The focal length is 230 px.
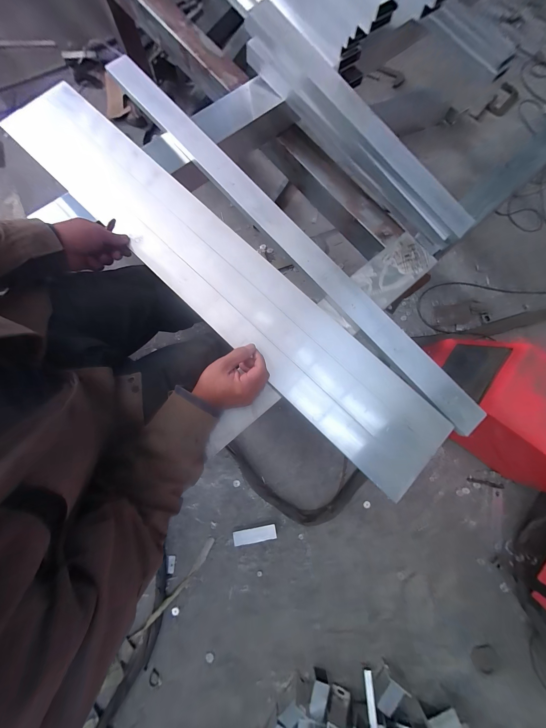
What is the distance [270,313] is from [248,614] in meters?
1.12

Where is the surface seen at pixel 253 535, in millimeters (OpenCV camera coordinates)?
(-74, 664, 902)

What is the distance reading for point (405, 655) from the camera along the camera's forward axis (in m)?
0.87

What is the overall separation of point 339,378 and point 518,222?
5.455ft

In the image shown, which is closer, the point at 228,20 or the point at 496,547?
the point at 496,547

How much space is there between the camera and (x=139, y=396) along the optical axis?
427mm

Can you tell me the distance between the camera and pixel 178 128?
0.56 m

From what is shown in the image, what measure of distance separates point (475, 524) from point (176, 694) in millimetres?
1312

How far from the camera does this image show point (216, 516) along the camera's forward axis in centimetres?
92.9

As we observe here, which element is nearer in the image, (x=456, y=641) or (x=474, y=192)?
(x=474, y=192)

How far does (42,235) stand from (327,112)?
671 mm

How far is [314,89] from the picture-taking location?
537mm

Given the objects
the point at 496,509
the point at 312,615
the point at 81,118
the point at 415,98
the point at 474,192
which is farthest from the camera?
the point at 415,98

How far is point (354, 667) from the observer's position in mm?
850

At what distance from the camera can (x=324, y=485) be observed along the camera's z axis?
3.096 feet

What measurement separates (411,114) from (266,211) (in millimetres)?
1600

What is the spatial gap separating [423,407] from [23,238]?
2.368 ft

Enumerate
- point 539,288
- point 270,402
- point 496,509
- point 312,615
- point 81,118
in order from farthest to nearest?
1. point 539,288
2. point 496,509
3. point 312,615
4. point 81,118
5. point 270,402

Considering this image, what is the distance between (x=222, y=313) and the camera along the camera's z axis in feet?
1.53

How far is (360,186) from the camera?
656 millimetres

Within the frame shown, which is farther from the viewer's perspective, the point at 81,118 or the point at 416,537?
the point at 416,537

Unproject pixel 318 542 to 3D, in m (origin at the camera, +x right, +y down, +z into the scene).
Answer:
(0.177, 0.700, 0.916)

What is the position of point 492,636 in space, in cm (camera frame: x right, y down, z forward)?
(82.8, 102.6, 87.8)
